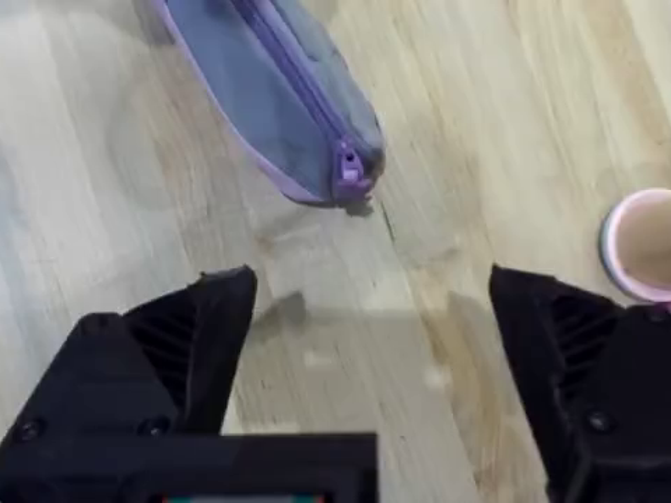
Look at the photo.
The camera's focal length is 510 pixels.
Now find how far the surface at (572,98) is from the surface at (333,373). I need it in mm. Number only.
265

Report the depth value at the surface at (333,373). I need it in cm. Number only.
34.8

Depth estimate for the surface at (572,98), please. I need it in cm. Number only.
36.7

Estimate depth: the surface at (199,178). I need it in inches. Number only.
14.0

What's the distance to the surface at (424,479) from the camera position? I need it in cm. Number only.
34.4

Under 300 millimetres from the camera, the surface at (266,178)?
No

